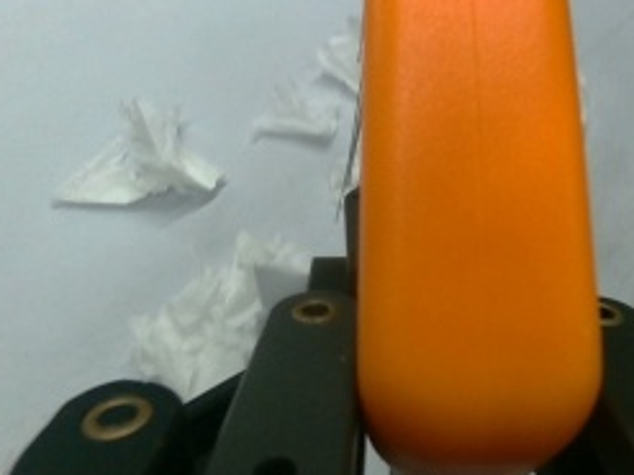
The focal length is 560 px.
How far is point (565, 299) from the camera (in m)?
0.063
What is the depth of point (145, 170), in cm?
23.9
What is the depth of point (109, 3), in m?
0.332
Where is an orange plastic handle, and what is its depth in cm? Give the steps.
Location: (481, 353)
Opposite edges: (360, 231), (589, 231)
Span in pixels = 589 - 360 = 229 px
Actual span ~ 2.7 cm
Distance from the camera = focal length * actual span / span in pixels = 560 * 2.7 / 229 = 6.6 cm
